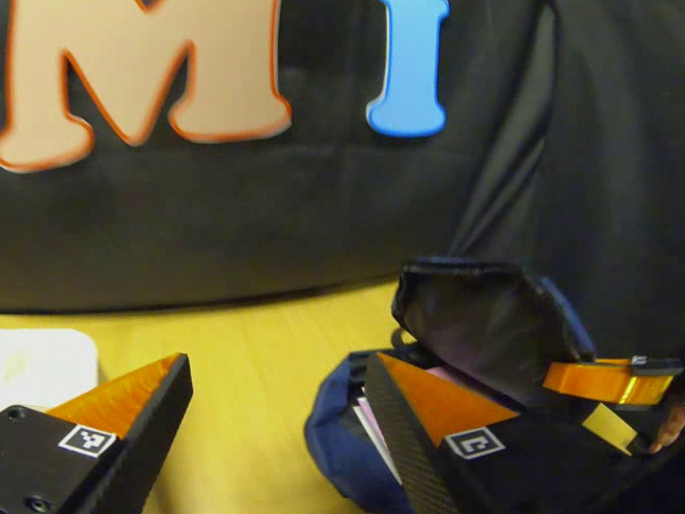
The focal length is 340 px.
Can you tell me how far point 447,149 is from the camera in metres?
0.547

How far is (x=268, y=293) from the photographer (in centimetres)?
55.2

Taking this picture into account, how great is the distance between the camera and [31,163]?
25.6cm

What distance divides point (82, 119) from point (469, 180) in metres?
0.639

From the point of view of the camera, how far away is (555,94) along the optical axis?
58.3 cm

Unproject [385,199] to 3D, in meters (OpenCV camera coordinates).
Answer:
(0.073, -0.105, 0.543)

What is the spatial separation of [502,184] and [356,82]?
1.352ft

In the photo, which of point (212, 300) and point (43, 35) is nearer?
point (43, 35)

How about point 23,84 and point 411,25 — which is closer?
point 23,84

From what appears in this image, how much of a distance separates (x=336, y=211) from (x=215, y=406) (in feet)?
1.177

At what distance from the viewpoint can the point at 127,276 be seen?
1.370ft

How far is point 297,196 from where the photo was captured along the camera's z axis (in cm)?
46.4

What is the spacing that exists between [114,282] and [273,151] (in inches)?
12.72

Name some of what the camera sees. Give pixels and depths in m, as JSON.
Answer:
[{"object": "bench", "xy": [252, 362], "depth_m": 0.438}]

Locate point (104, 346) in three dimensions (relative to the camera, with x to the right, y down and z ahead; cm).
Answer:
(-34.6, 16.8, 39.6)

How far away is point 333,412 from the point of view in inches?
14.14

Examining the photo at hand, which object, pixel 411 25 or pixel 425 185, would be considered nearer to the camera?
pixel 411 25

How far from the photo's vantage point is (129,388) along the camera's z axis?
10.2cm
